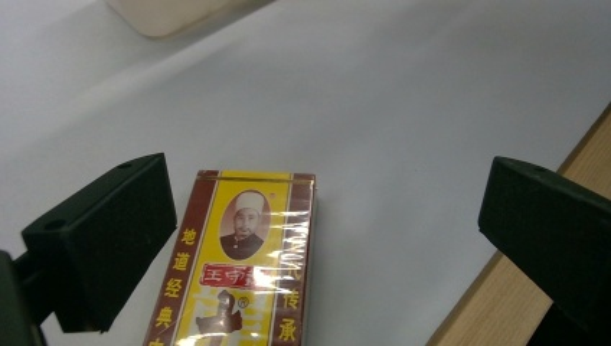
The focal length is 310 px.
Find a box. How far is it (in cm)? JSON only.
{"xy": [234, 291], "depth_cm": 12.1}
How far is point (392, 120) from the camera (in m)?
0.195
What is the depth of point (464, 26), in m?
0.241
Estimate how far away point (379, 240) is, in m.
0.154
